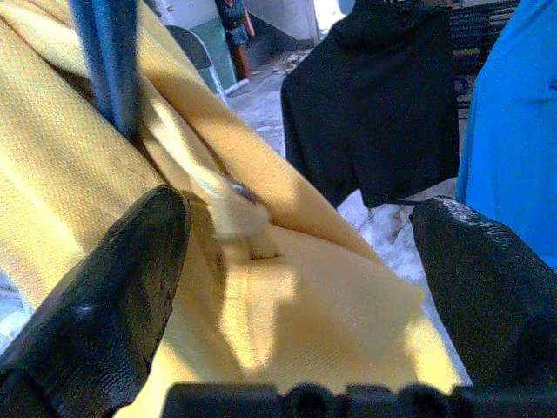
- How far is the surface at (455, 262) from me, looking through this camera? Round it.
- 3 in.
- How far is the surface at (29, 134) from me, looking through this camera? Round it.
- 3 in.
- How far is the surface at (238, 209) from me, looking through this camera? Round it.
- 4 in.
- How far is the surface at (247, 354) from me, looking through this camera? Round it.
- 4 in.
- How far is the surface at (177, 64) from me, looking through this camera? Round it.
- 4 in.
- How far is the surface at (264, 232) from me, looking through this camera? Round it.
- 4 in.
